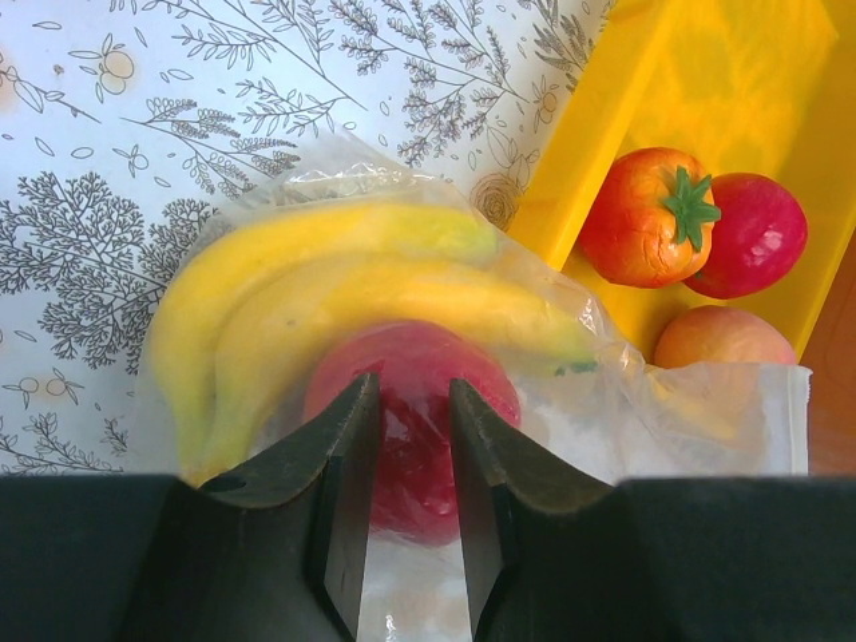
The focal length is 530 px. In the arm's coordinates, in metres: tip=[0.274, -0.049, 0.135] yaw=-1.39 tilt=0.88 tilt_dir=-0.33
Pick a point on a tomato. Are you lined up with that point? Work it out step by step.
Tomato: at (646, 230)
Where the gripper would land, going straight down: (394, 381)
Error right in the image ≈ 0.167 m
Error up in the image ≈ 0.050 m
Image right, in the arm's axes = (cos(yaw), sin(yaw)) = (cos(-1.39), sin(-1.39)) = (0.180, -0.984)
Image up, in the arm's axes = (-sin(yaw), cos(yaw)) = (0.984, 0.180)
Move = error right × image right + error up × image up = 0.167 × (0.180, -0.984) + 0.050 × (0.984, 0.180) = (0.079, -0.155) m
Goal = tip + move = (0.274, -0.049) + (0.079, -0.155) = (0.353, -0.204) m
Distance to move = √(0.079² + (-0.155)²) = 0.174 m
Lined up (within 0.02 m)? 0.174 ≥ 0.02, so no
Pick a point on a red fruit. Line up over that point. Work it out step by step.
Red fruit: at (763, 228)
Where the gripper would land, going straight down: (394, 381)
Error right in the image ≈ 0.260 m
Error up in the image ≈ 0.054 m
Image right, in the arm's axes = (cos(yaw), sin(yaw)) = (cos(-1.39), sin(-1.39)) = (0.180, -0.984)
Image up, in the arm's axes = (-sin(yaw), cos(yaw)) = (0.984, 0.180)
Move = error right × image right + error up × image up = 0.260 × (0.180, -0.984) + 0.054 × (0.984, 0.180) = (0.100, -0.246) m
Goal = tip + move = (0.274, -0.049) + (0.100, -0.246) = (0.374, -0.295) m
Distance to move = √(0.100² + (-0.246)²) = 0.266 m
Lined up already (within 0.02 m)? 0.266 ≥ 0.02, so no
